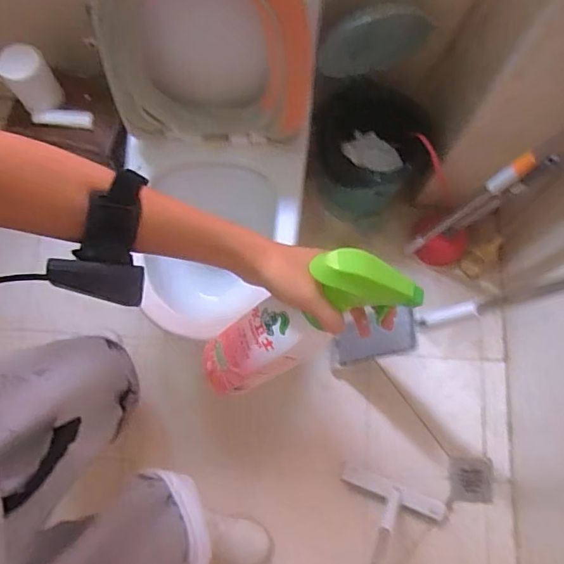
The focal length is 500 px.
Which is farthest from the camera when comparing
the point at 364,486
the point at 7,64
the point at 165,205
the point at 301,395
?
the point at 301,395

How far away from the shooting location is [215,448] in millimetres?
1252

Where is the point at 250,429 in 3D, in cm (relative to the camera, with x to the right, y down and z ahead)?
(-8.0, 37.7, 127.0)

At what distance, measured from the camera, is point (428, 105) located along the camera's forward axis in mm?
1253

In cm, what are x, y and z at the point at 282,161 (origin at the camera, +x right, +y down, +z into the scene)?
(0.2, -25.3, 105.0)

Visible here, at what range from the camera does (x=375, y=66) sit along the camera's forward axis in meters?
1.128

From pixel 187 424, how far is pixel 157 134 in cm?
71.9

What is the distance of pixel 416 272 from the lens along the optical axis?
1374 millimetres

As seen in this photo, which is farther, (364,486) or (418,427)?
(418,427)

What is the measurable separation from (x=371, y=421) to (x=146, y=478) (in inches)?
23.27

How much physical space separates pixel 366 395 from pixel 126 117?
87.6 centimetres

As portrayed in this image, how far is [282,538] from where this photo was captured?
1188 millimetres

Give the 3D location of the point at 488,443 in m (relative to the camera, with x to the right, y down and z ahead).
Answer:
(0.537, 0.419, 1.294)

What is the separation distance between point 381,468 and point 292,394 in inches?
11.17

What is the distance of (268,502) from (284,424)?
0.608 ft

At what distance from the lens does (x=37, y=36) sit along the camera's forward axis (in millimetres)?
1240

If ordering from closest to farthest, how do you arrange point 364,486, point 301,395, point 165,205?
point 165,205 → point 364,486 → point 301,395

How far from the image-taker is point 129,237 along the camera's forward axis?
37.6cm

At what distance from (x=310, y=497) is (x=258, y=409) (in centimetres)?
24.7

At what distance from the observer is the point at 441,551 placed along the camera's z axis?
1215 millimetres

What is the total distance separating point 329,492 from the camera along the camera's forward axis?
1205 mm

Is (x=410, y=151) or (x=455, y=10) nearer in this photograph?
(x=455, y=10)
